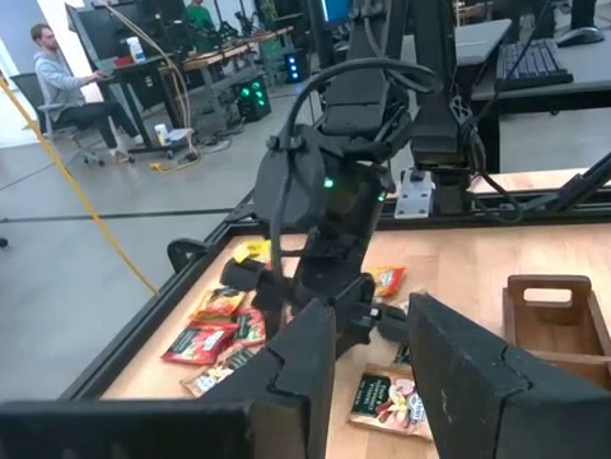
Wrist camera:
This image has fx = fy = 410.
Comparing pixel (213, 347) with pixel (332, 80), the nearer to the camera is pixel (332, 80).
Relative to pixel (555, 189), pixel (280, 46) is further back by 496.3cm.
Of the pair pixel (505, 77) and pixel (10, 370), the one farther out is pixel (10, 370).
Pixel (55, 207) is at a depth of 378.5cm.
The real-world distance between pixel (555, 189) and pixel (280, 46) is approximately 554.8cm.
